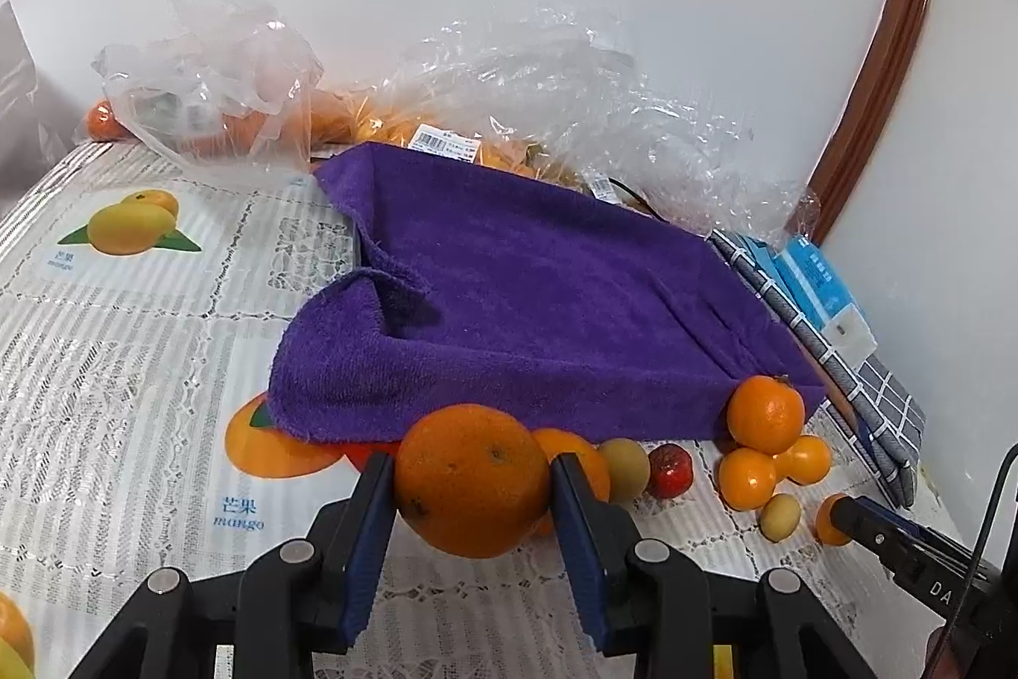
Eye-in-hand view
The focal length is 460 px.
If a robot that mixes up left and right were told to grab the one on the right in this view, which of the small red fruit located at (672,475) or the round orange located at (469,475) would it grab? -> The round orange.
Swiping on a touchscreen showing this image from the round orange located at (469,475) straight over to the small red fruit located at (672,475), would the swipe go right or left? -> Right.
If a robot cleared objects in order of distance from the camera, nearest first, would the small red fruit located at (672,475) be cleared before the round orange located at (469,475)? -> No.
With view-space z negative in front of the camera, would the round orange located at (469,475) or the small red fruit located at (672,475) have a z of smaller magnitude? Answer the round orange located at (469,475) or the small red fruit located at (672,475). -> The round orange.
